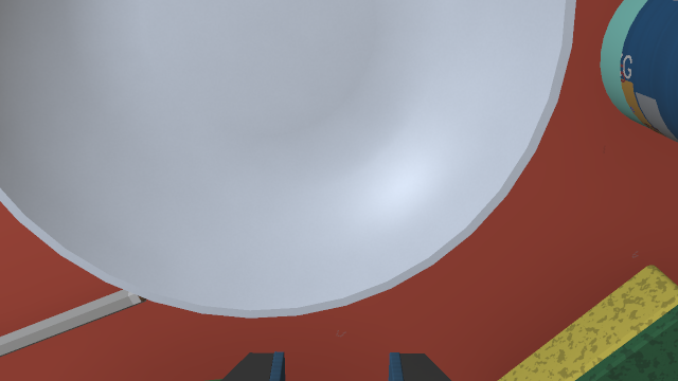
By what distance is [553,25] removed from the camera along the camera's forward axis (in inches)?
6.81

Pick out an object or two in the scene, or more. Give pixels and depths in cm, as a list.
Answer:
- bowl [269, 138]: 21.3 cm
- pencil [68, 321]: 23.2 cm

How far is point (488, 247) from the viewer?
0.23m

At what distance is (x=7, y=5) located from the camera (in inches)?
7.13

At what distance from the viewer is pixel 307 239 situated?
211 millimetres

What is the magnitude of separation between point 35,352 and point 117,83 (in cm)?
12.2

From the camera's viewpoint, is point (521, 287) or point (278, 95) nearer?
point (278, 95)

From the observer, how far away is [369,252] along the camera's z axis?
205 millimetres

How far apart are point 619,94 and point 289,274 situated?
0.13 meters

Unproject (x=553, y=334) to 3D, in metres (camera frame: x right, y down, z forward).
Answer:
(0.090, 0.061, 0.251)

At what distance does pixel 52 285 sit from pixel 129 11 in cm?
11.3

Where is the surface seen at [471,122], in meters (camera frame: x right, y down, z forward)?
(0.044, -0.022, 0.197)

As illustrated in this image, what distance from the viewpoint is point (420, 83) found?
204 mm

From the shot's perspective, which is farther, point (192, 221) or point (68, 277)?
point (68, 277)

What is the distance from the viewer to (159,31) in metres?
0.20

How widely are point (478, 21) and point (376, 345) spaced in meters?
0.14

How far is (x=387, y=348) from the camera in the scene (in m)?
0.25

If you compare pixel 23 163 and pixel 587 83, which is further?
pixel 587 83
